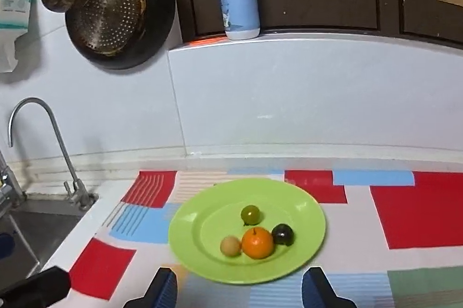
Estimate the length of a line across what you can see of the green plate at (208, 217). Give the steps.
Actual size: about 21.4 cm
Opposite edges: (169, 231), (324, 231)
Size in the image = 324 - 169 = 155 px
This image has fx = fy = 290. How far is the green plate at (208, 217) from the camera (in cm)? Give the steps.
Depth = focal length * actual size / size in the image = 290 * 21.4 / 155 = 40.0 cm
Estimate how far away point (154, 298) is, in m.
0.095
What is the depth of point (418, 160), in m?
0.444
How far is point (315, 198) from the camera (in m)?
0.452
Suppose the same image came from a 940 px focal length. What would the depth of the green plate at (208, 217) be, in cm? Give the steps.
Depth = focal length * actual size / size in the image = 940 * 21.4 / 155 = 129.8 cm
